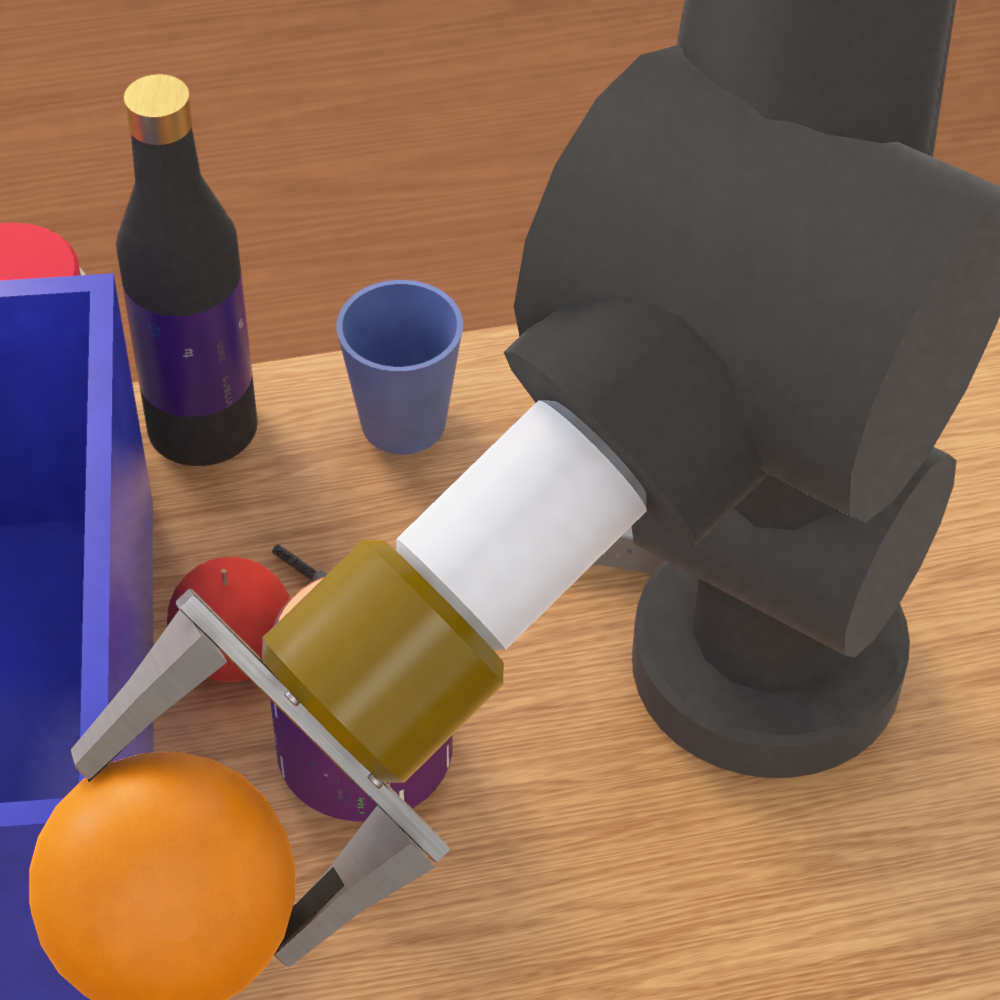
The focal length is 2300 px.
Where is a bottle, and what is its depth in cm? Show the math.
Position in the image: (183, 288)
Edges: (121, 277), (239, 262)
Apparent size = √((239 - 121)² + (277 - 262)²) = 119 px
True size ≈ 5.9 cm
Depth = focal length · true size / apparent size = 2300 · 5.9 / 119 = 114.0 cm
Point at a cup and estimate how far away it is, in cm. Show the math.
Position in the image: (401, 340)
Edges: (388, 281), (430, 446)
Apparent size = √((430 - 388)² + (446 - 281)²) = 170 px
True size ≈ 9.1 cm
Depth = focal length · true size / apparent size = 2300 · 9.1 / 170 = 123.1 cm
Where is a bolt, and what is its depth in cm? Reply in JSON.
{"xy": [297, 563], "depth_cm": 117.9}
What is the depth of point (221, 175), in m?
2.61
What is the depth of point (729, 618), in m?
1.07
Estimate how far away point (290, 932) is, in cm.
65.6
